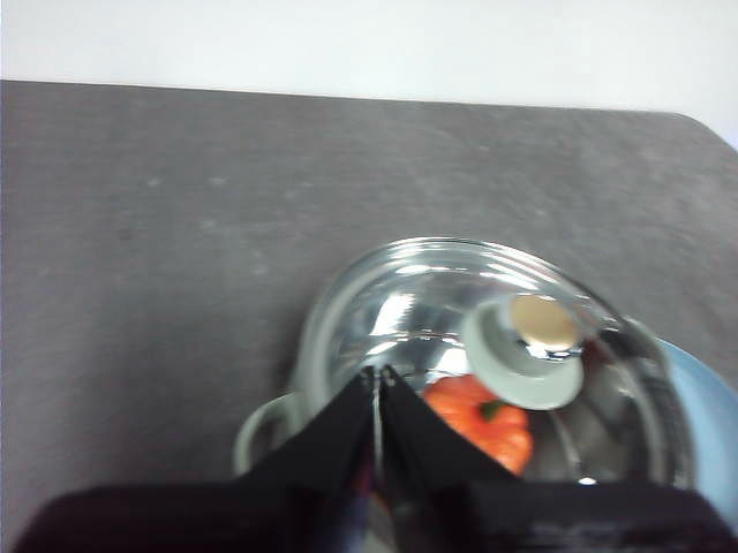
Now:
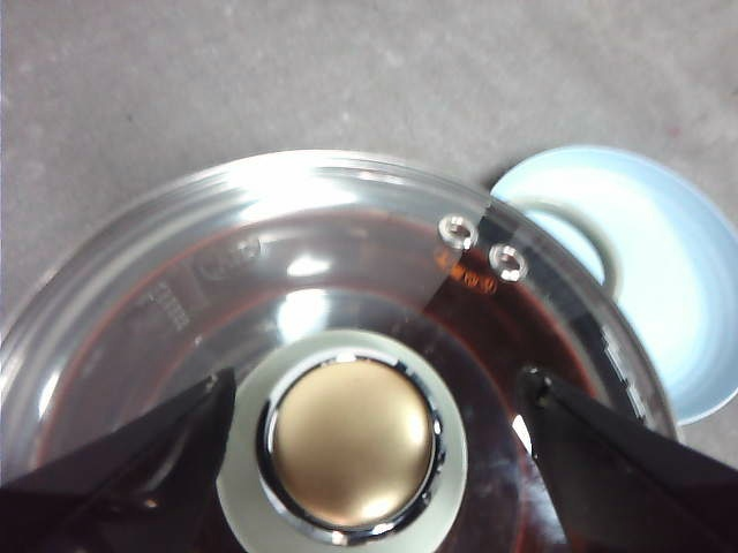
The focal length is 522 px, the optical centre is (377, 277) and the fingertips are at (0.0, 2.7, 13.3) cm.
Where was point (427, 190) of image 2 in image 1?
[568, 281]
